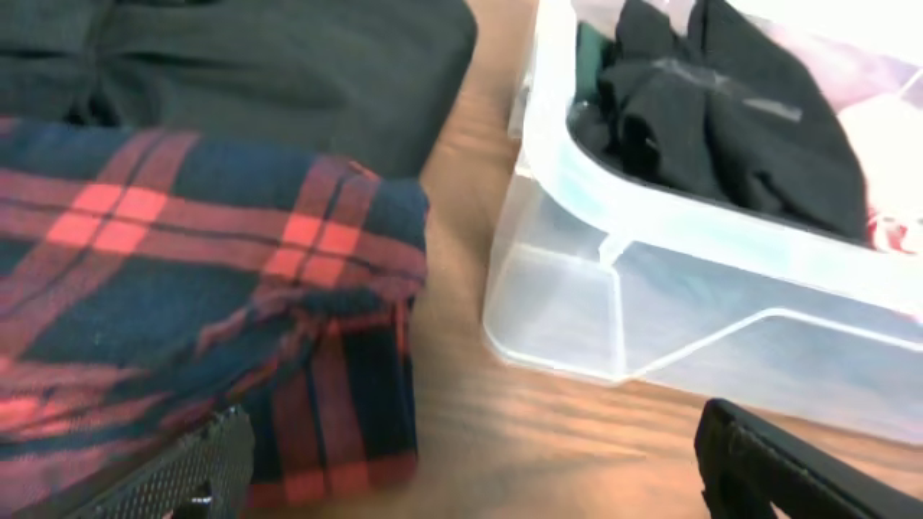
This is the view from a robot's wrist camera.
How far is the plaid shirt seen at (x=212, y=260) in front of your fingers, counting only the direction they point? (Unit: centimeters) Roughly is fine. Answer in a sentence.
The approach depth from the fingertips to the plaid shirt seen at (x=212, y=260) is about 9 centimeters.
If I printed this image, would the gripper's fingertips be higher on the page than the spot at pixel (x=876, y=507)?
Yes.
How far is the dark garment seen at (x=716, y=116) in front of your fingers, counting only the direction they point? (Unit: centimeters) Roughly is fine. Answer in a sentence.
The approach depth from the fingertips to the dark garment seen at (x=716, y=116) is about 16 centimeters.
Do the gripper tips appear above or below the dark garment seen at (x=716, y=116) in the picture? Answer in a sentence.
The gripper tips appear below the dark garment seen at (x=716, y=116) in the picture.
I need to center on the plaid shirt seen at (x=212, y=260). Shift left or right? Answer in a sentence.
Relative to the gripper, the plaid shirt seen at (x=212, y=260) is on the left.
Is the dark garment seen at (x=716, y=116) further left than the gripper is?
no
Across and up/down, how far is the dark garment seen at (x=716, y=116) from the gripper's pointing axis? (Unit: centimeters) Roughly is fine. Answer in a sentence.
To center the dark garment seen at (x=716, y=116) on the tool axis, the gripper moves 12 centimeters right and 4 centimeters up.
